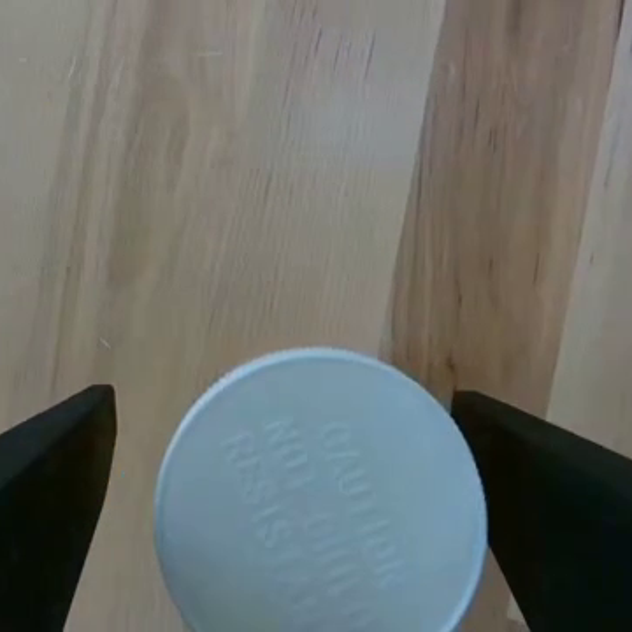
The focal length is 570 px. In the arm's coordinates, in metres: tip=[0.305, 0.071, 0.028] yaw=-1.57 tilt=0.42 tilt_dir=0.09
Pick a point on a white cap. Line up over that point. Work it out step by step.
White cap: at (320, 511)
Where the gripper would land: (293, 420)
Offset right in the image ≈ 0.002 m
Offset up in the image ≈ -0.009 m
Image right, in the arm's axes = (cos(yaw), sin(yaw)) = (cos(-1.57), sin(-1.57)) = (0.001, -1.000)
Image up, in the arm's axes = (-sin(yaw), cos(yaw)) = (1.000, 0.001)
Move = offset right × image right + offset up × image up = 0.002 × (0.001, -1.000) + (-0.009) × (1.000, 0.001) = (-0.009, -0.002) m
Goal = tip + move = (0.305, 0.071) + (-0.009, -0.002) = (0.296, 0.069) m
Distance to move = √((-0.009)² + (-0.002)²) = 0.009 m
Lined up to begin with (within 0.02 m)? 0.009 < 0.02, so yes
